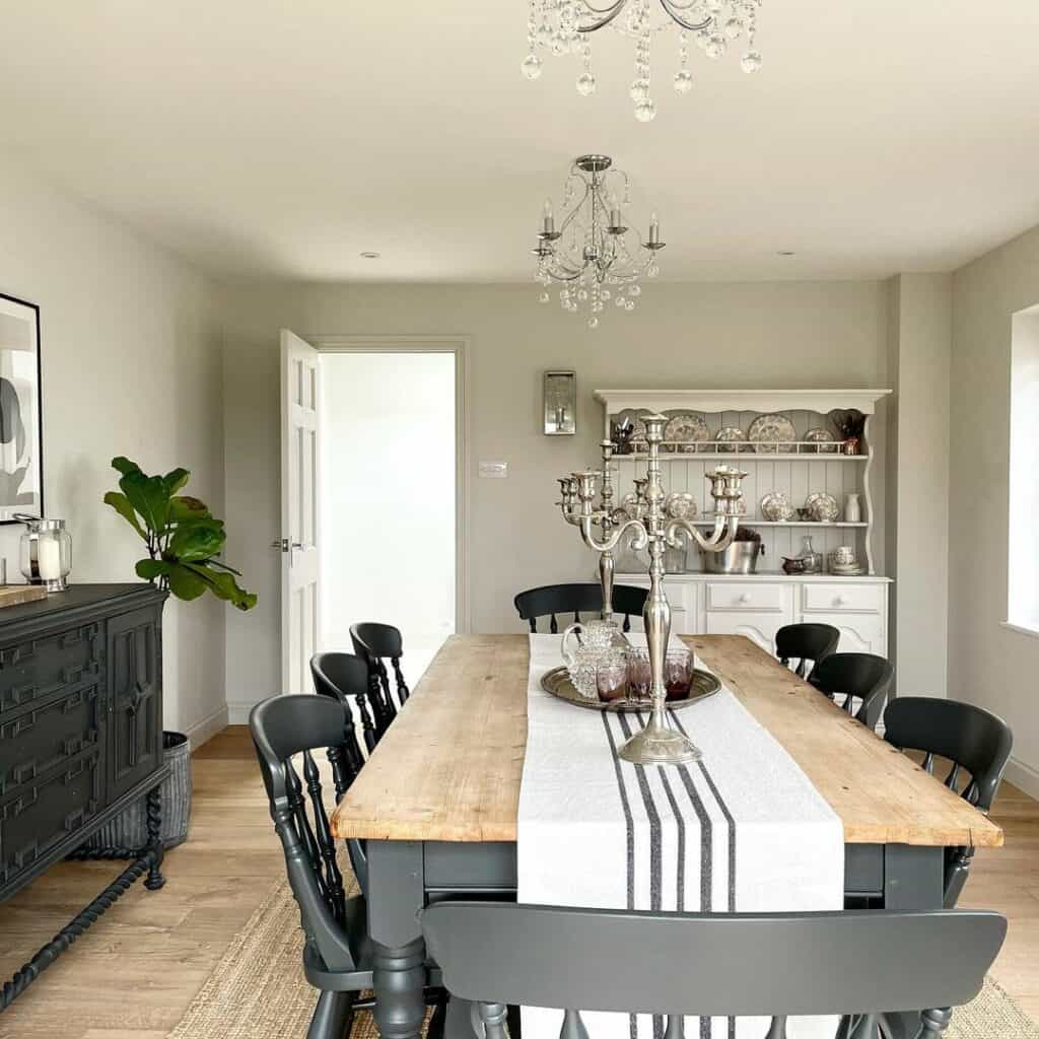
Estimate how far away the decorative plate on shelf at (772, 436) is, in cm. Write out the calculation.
Endpoints: (747, 434), (796, 434)
Physical size ≈ 26.9 cm
Apparent size = 796 − 747 = 49 px
Focal length ≈ 980 px
Distance from the camera = focal length × physical size ÷ apparent size = 980 × 26.9 ÷ 49 = 538.0 cm
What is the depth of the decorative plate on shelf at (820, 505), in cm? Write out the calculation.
Endpoints: (805, 507), (839, 507)
Physical size ≈ 18.7 cm
Apparent size = 839 − 805 = 34 px
Distance from the camera = focal length × physical size ÷ apparent size = 980 × 18.7 ÷ 34 = 539.0 cm
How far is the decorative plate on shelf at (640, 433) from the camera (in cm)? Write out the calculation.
Endpoints: (640, 413), (639, 452)
Physical size ≈ 21.3 cm
Apparent size = √((640 − 639)² + (452 − 413)²) = 39 px
Distance from the camera = focal length × physical size ÷ apparent size = 980 × 21.3 ÷ 39 = 535.2 cm
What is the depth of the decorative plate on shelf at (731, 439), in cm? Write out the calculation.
Endpoints: (714, 444), (747, 444)
Physical size ≈ 17.9 cm
Apparent size = 747 − 714 = 33 px
Distance from the camera = focal length × physical size ÷ apparent size = 980 × 17.9 ÷ 33 = 531.6 cm
